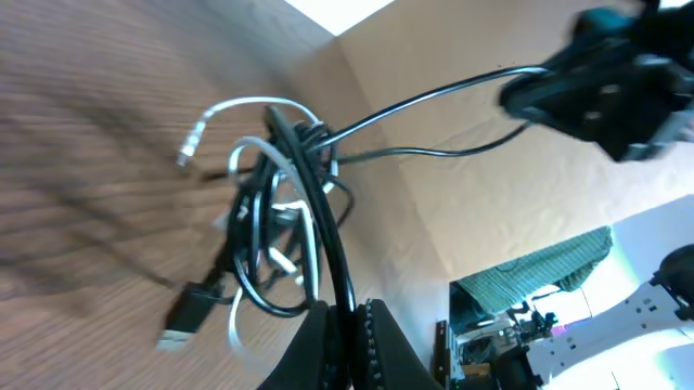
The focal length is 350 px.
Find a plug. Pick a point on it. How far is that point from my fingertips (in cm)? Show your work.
Where the fingertips would meet: pixel (346, 319), depth: about 9.5 cm
Plug: pixel (191, 309), depth: about 22.3 cm
Ahead = object depth - fingertip depth = 22.3 - 9.5 = 12.8 cm
Right of the fingertips: about -10.0 cm
Down from the fingertips: about 3.9 cm
Total distance = sqrt(ahead^2 + right^2 + down^2) = sqrt(12.8^2 + (-10.0)^2 + 3.9^2) = 16.7 cm
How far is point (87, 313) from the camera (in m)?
0.171
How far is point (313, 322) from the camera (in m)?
0.077
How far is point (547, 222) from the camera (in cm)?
94.7
